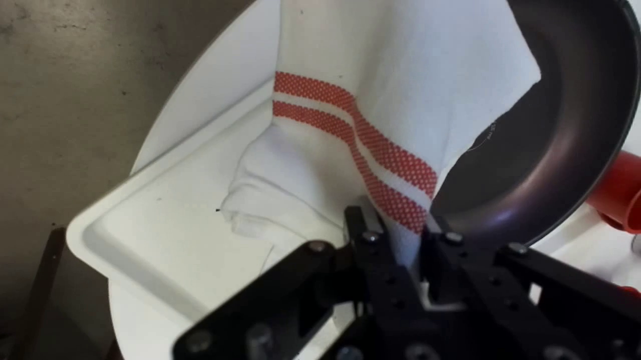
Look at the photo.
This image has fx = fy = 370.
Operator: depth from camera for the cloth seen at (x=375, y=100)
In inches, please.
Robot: 5.9 in
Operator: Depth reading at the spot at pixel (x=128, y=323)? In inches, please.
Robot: 17.2 in
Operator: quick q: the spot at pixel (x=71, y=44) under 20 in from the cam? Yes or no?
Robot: No
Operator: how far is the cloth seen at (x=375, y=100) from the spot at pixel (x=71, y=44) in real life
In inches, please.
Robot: 41.9 in
